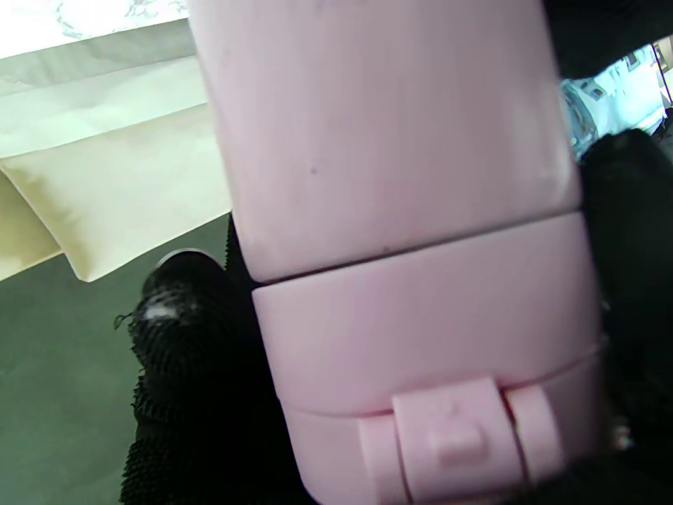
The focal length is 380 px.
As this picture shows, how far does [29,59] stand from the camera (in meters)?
0.42

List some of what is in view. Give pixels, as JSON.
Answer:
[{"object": "small hinge latch", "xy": [449, 427]}]

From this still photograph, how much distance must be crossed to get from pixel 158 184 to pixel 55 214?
111 mm

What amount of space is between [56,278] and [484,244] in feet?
1.61

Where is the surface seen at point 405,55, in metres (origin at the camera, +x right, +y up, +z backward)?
(0.011, 0.031, -0.059)

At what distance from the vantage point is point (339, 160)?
0.06 m

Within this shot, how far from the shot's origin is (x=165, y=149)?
502 mm

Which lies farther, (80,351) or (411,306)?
(80,351)

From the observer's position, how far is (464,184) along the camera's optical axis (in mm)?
59

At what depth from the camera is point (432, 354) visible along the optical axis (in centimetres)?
6.0

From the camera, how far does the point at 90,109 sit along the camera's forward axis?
0.45 metres

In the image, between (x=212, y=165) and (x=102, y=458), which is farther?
(x=212, y=165)

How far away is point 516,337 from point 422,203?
0.03 meters

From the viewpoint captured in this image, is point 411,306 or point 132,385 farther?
point 132,385

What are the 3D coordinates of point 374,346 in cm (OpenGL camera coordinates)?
(0.6, -1.5, -6.2)

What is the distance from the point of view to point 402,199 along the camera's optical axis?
2.36 inches

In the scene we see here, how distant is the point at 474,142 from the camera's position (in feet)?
0.19

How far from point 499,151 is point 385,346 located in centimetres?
3.6
